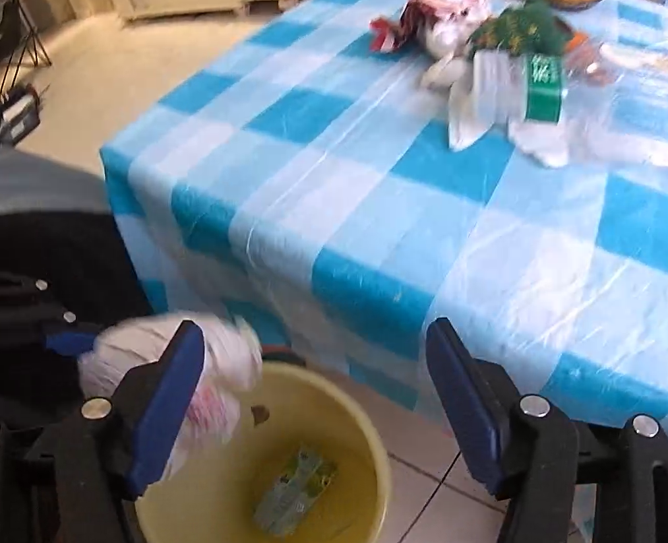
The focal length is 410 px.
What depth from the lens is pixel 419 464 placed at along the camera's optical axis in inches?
19.24

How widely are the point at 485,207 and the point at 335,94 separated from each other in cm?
13.7

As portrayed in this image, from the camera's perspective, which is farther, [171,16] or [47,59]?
[47,59]

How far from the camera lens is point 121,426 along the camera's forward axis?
7.1 cm

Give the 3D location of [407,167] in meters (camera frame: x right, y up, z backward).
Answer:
(0.038, 0.052, -0.200)

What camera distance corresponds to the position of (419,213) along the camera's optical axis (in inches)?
7.13

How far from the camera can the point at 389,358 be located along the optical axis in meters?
0.205

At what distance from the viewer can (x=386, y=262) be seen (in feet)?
0.553

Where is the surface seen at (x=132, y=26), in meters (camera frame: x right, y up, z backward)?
(-1.308, 1.556, -2.036)

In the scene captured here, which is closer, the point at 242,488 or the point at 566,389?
the point at 566,389

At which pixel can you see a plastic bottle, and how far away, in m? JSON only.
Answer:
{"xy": [520, 88], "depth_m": 0.172}

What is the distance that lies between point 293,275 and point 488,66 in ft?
0.476

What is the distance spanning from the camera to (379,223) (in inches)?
7.17

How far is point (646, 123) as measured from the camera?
7.50 inches

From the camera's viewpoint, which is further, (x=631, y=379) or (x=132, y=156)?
(x=132, y=156)

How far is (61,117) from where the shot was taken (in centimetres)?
144.0

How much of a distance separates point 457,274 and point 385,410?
0.429m

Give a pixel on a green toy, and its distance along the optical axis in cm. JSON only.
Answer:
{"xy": [520, 31], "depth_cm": 18.6}

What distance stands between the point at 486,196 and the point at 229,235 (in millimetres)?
130

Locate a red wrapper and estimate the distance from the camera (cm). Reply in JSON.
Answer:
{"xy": [415, 12], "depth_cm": 23.9}

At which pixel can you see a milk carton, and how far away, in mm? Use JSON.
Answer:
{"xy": [293, 490], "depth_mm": 453}

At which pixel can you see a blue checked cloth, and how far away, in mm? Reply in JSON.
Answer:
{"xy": [382, 213], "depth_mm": 185}
